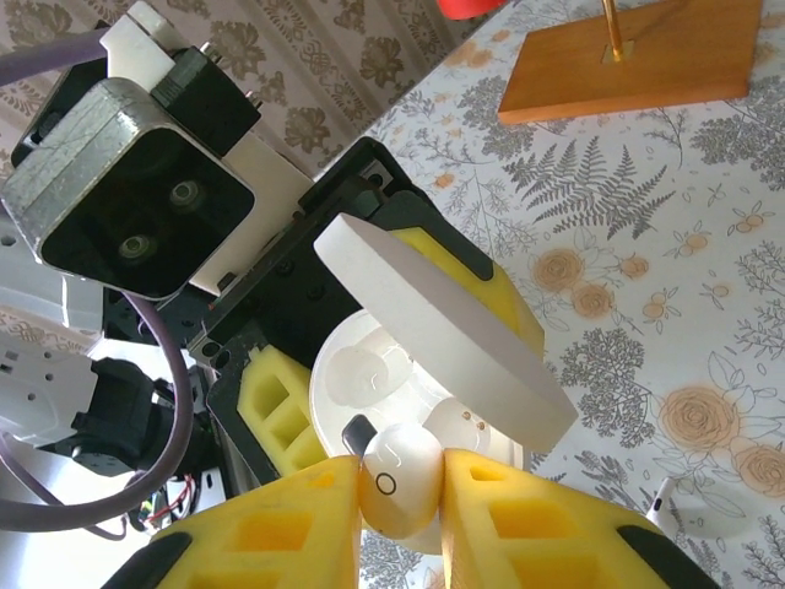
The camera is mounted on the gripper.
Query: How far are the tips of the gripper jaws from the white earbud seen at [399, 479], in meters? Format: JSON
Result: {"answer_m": 0.010}
